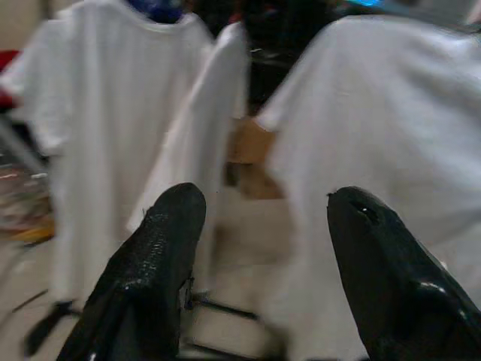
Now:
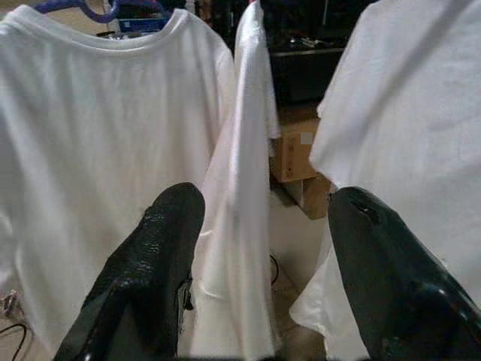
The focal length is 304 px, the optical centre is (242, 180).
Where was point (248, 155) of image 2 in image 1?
[217, 109]
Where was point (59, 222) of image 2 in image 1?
[96, 124]
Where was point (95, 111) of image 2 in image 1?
[132, 62]
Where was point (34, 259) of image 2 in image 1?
[75, 143]
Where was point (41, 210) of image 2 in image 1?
[88, 113]
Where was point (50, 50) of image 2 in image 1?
[119, 21]
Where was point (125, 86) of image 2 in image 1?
[152, 52]
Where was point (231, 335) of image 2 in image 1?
hidden
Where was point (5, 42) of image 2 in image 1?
[98, 11]
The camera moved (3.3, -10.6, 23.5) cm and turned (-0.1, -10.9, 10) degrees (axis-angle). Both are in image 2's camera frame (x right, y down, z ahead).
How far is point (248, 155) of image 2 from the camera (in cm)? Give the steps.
In image 1: (217, 109)
Lens distortion: small
Corrected for the turn = (217, 109) rotated by (0.1, 10.9, -10) degrees = (263, 109)
Parallax in y = 109 - 155 = -46 px
Pixels from centre = 109 - 180 = -71 px
Depth = (focal length * move down - pixels from centre * move ahead) / parallax = (304 * (-10.6) - (-71) * 23.5) / (-46) = (-3222.4 - (-1668.5)) / (-46) = -1553.9 / (-46) = 33.8 cm
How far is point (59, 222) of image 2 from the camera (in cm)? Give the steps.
In image 1: (96, 124)
Lens distortion: small
Corrected for the turn = (96, 124) rotated by (0.1, 10.9, -10) degrees = (155, 147)
Parallax in x = 155 - 59 = 96 px
Pixels from centre = 155 - 242 = -87 px
Depth = (focal length * move right - pixels from centre * move ahead) / parallax = (304 * 3.3 - (-87) * 23.5) / 96 = (1003.2 - (-2044.5)) / 96 = 3047.7 / 96 = 31.7 cm
